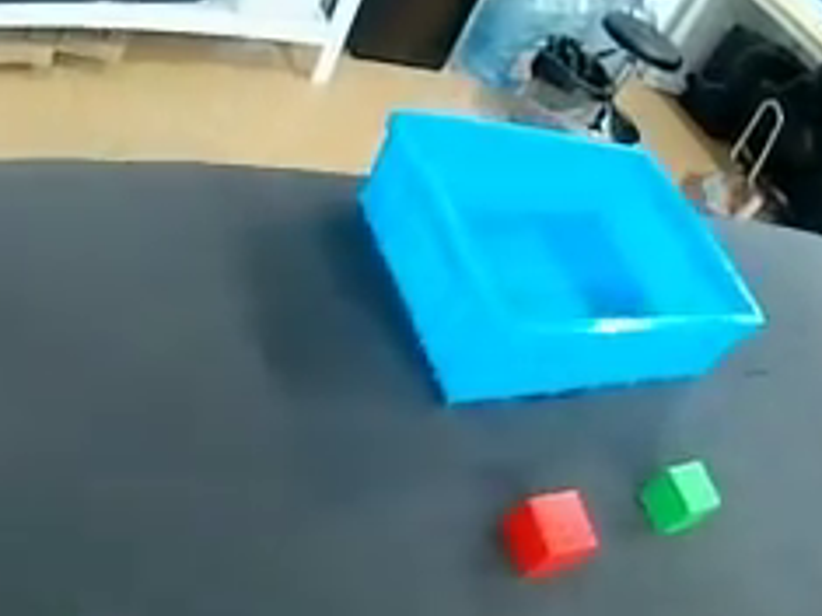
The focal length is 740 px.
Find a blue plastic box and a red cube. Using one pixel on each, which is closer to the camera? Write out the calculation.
Blue plastic box: at (554, 264), depth: about 49.8 cm
Red cube: at (547, 533), depth: about 32.9 cm
Compare the depths: 32.9 < 49.8
Answer: red cube
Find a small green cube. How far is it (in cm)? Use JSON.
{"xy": [680, 498], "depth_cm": 38.0}
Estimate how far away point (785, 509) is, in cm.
45.2
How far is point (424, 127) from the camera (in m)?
0.419
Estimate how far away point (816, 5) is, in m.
2.292
